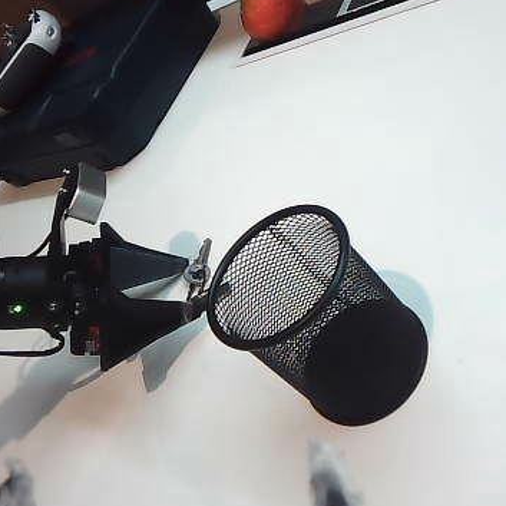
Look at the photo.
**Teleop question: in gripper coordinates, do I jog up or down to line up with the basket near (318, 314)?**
down

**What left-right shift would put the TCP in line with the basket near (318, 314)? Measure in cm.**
4.6 cm to the right

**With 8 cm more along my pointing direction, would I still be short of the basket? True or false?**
true

